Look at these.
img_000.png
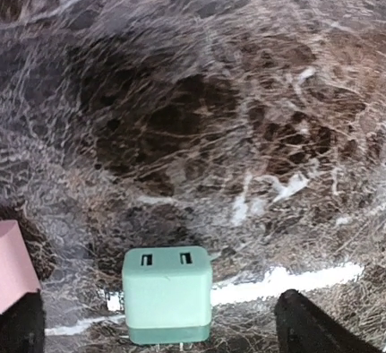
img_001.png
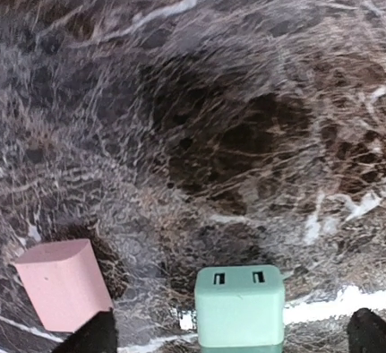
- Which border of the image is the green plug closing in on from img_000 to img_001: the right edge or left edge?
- right edge
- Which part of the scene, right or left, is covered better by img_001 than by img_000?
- left
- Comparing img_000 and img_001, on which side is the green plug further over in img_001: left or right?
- right
